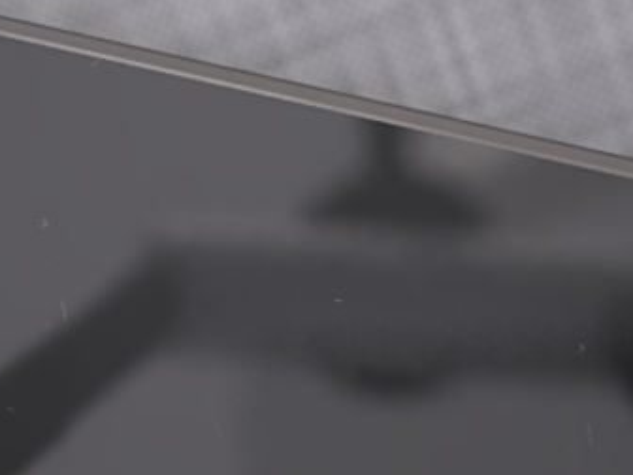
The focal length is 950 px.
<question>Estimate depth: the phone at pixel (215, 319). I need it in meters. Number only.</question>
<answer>0.129</answer>
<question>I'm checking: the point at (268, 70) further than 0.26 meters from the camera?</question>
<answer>nope</answer>
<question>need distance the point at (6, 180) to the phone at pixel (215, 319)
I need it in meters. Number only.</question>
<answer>0.034</answer>
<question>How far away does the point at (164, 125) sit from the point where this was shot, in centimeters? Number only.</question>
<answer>12.3</answer>
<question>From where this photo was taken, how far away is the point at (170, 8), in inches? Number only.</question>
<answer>5.0</answer>
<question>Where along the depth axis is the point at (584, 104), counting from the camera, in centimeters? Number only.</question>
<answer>12.9</answer>
